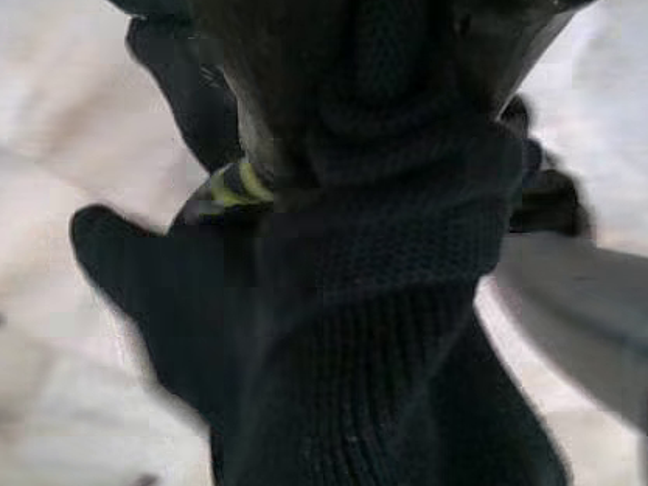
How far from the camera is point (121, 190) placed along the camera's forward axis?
852 mm

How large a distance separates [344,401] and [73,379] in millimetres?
1017

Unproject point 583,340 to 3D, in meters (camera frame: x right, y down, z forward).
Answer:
(0.129, 0.049, 0.308)

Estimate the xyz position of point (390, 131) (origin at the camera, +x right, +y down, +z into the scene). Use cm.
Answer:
(0.7, -1.1, 6.1)

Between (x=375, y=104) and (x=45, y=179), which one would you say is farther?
(x=45, y=179)

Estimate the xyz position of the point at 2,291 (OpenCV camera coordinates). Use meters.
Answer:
(-0.477, 0.072, 0.911)

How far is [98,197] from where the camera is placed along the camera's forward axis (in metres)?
0.853

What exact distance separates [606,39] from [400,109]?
82.6 cm

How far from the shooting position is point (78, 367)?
966 millimetres

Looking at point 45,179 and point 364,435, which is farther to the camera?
point 45,179

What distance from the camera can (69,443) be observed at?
1.033m

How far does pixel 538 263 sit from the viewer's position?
14.28 inches

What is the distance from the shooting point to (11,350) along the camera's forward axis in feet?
3.120

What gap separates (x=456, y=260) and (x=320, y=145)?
18mm

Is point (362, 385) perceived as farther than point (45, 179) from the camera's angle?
No

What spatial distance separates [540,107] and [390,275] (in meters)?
0.805

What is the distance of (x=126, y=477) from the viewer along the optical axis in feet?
3.517

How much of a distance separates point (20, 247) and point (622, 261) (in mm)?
816

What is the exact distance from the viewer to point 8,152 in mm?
830

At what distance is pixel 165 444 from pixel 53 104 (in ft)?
1.904

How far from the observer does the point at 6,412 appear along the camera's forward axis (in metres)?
1.001
